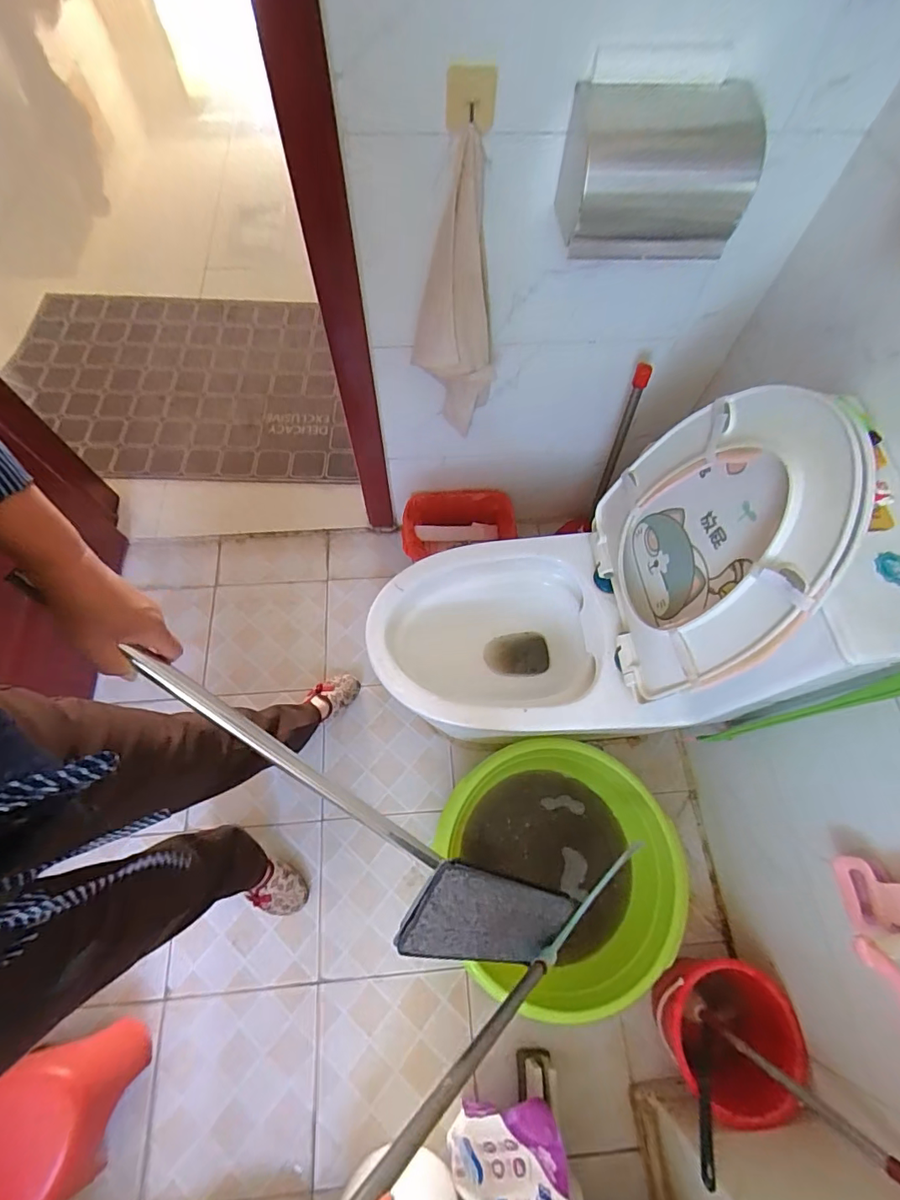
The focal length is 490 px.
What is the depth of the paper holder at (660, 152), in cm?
60.0
